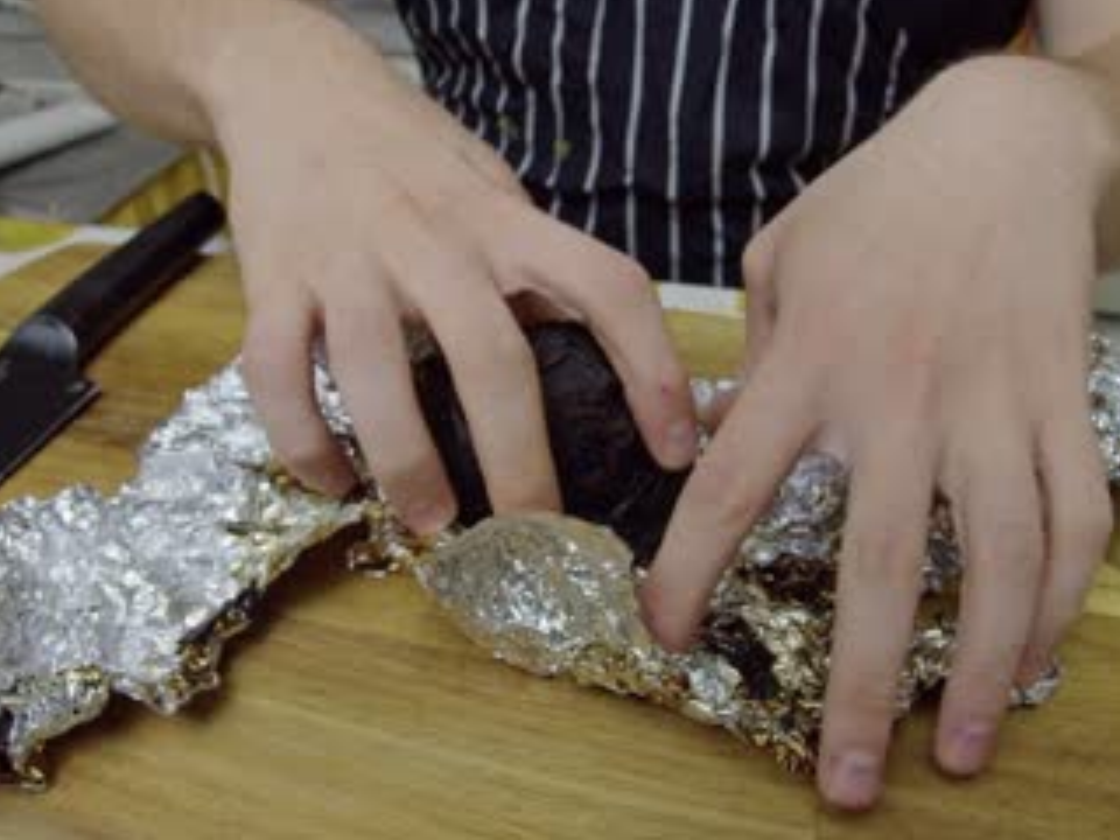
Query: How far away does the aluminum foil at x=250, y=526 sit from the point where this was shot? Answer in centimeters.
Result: 39.5 centimeters
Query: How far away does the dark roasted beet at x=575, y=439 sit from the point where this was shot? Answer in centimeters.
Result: 38.7 centimeters
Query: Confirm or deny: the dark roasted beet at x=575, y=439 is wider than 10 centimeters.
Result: No
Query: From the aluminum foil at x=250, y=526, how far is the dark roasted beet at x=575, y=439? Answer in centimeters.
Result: 9.1 centimeters
